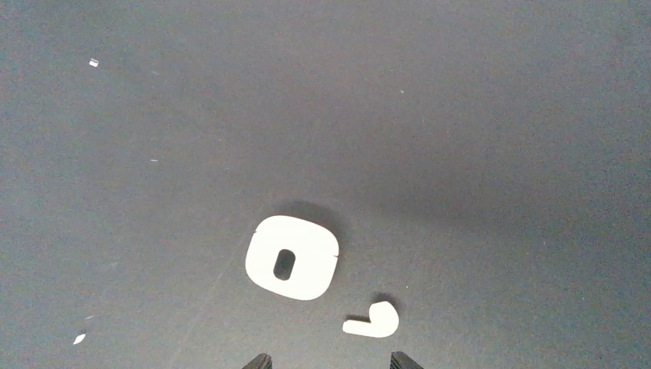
Input: Which is the closer of the two, the spot at pixel (99, 157) or the spot at pixel (21, 67)? Format: JSON
Output: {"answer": "spot at pixel (99, 157)"}
Input: What's the distance from my viewpoint to the spot at pixel (119, 267) (cm)? Format: JSON
Output: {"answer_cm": 24}
Input: Ranking the spot at pixel (642, 156) and the spot at pixel (593, 16) by distance from the camera, which comes out farther? Format: JSON
Output: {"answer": "spot at pixel (593, 16)"}
Input: the depth at the spot at pixel (285, 222) (cm)? Format: JSON
Output: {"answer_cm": 21}
